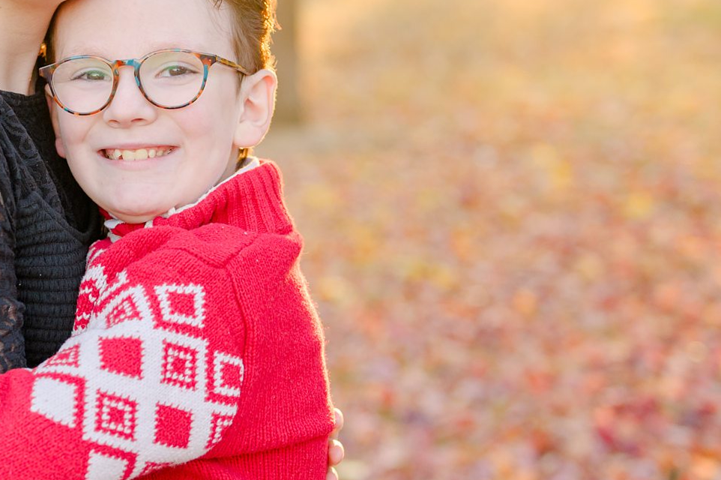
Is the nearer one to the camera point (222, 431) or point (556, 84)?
point (222, 431)

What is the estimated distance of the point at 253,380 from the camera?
190 cm

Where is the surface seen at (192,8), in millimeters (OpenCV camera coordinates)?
(-269, -374, 2098)

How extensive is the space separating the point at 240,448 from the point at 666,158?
10.2 meters

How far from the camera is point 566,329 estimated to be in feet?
26.2

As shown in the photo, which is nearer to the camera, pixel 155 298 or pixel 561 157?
pixel 155 298

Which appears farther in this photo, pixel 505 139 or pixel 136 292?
pixel 505 139

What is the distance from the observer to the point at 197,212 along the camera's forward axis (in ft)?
6.57

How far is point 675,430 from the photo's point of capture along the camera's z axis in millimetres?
6755

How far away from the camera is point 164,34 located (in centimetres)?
207

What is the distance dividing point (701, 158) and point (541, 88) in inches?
131

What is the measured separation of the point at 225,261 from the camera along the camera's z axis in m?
1.86

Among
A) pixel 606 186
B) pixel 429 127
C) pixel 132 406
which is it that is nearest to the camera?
pixel 132 406

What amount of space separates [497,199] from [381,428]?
4.15 metres

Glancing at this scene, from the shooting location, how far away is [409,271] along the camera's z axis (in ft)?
29.4

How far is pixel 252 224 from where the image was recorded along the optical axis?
79.6 inches

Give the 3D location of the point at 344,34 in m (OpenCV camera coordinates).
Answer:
(-0.22, -2.77, 17.83)

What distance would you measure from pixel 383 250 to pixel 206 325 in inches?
298

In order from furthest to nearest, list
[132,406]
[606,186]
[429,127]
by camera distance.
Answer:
[429,127]
[606,186]
[132,406]

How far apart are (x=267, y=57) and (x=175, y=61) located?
0.25 m

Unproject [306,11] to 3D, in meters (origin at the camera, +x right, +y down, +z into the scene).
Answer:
(-0.78, -3.37, 19.35)

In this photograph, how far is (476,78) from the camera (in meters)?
15.3

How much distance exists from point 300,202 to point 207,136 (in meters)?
8.18
